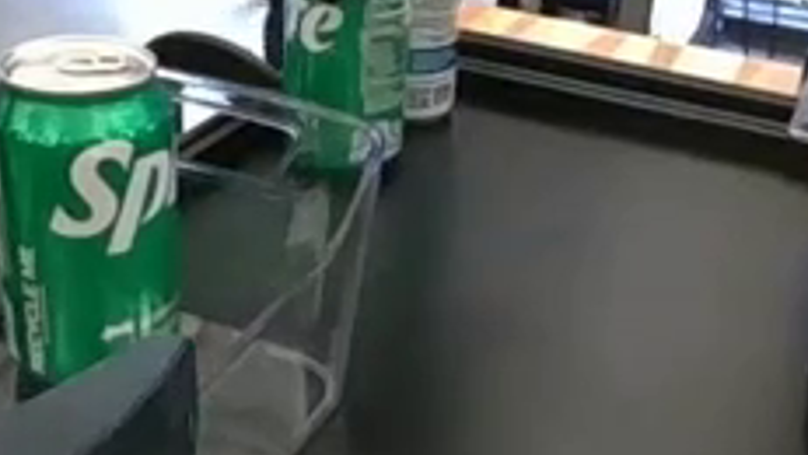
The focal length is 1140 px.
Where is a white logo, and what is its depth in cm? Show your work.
Pixel: (117, 208)
Opposite edges: (70, 178), (159, 209)
Apparent size = √((159 - 70)² + (209 - 178)²) = 94 px
Physical size ≈ 3.3 cm
Distance from the camera = focal length · physical size / apparent size = 1140 · 3.3 / 94 = 40.0 cm
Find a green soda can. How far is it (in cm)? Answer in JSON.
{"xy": [341, 36], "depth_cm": 57.9}
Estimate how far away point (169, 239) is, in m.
0.42
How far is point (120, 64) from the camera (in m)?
0.40
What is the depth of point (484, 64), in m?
0.76
